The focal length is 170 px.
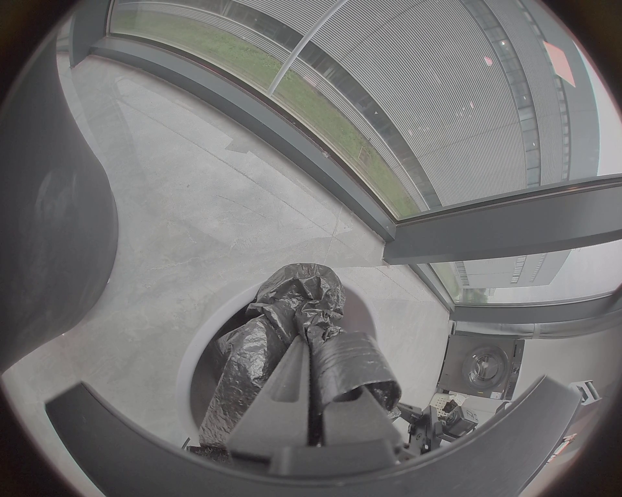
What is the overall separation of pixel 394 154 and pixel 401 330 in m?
0.74

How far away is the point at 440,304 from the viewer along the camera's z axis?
1.10 meters

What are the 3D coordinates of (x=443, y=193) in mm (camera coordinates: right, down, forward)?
(423, -183, 440)

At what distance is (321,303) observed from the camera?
10.5 centimetres

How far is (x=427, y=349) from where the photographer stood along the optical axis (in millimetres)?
936

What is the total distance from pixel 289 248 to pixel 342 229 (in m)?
0.20

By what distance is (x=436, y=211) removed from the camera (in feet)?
1.65

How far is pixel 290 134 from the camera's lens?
376 millimetres

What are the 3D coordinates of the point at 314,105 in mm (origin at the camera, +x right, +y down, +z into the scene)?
(8, -360, 339)

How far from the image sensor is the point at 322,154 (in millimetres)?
432

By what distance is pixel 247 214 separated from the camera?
13.72 inches

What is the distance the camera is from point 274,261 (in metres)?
0.38

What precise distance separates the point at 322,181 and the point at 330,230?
5.66 inches

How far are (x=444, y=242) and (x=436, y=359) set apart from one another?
1375 mm

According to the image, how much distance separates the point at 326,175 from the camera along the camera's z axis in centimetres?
43.8

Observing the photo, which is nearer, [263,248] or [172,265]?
[172,265]

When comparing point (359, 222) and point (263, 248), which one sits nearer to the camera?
point (263, 248)

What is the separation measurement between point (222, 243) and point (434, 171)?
580 mm

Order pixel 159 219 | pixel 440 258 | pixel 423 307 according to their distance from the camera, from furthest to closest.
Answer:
pixel 423 307, pixel 440 258, pixel 159 219

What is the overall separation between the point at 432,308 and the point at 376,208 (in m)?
0.93

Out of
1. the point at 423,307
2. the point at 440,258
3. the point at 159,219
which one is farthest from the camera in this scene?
the point at 423,307

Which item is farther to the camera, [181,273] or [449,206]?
[449,206]

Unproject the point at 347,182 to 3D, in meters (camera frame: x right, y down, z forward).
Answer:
(0.107, -0.201, 0.476)
